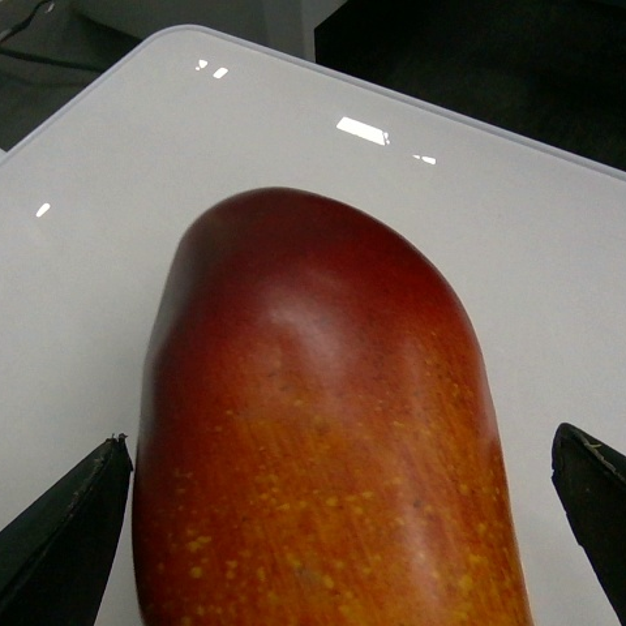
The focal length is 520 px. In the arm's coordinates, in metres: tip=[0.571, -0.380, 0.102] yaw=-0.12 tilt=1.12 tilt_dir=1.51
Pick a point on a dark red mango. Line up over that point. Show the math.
Dark red mango: pixel (317, 431)
Spot straight below the gripper: (338, 441)
Offset right in the image ≈ -0.002 m
Offset up in the image ≈ -0.010 m
Image right, in the arm's axes = (cos(yaw), sin(yaw)) = (cos(-0.12), sin(-0.12)) = (0.993, -0.120)
Image up, in the arm's axes = (-sin(yaw), cos(yaw)) = (0.120, 0.993)
Move = offset right × image right + offset up × image up = -0.002 × (0.993, -0.120) + (-0.010) × (0.120, 0.993) = (-0.003, -0.010) m
Goal = tip + move = (0.571, -0.380) + (-0.003, -0.010) = (0.568, -0.390) m
Length of the move = √((-0.003)² + (-0.010)²) = 0.010 m
Lined up before moving (within 0.02 m)? 0.010 < 0.02, so yes
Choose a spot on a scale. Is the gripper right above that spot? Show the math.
Scale: pixel (18, 325)
Spot straight below the gripper: (338, 441)
Offset right in the image ≈ -0.105 m
Offset up in the image ≈ 0.061 m
Image right, in the arm's axes = (cos(yaw), sin(yaw)) = (cos(-0.12), sin(-0.12)) = (0.993, -0.120)
Image up, in the arm's axes = (-sin(yaw), cos(yaw)) = (0.120, 0.993)
Move = offset right × image right + offset up × image up = -0.105 × (0.993, -0.120) + 0.061 × (0.120, 0.993) = (-0.097, 0.073) m
Goal = tip + move = (0.571, -0.380) + (-0.097, 0.073) = (0.474, -0.307) m
Length of the move = √((-0.097)² + 0.073²) = 0.121 m
Lined up (within 0.02 m)? 0.121 ≥ 0.02, so no
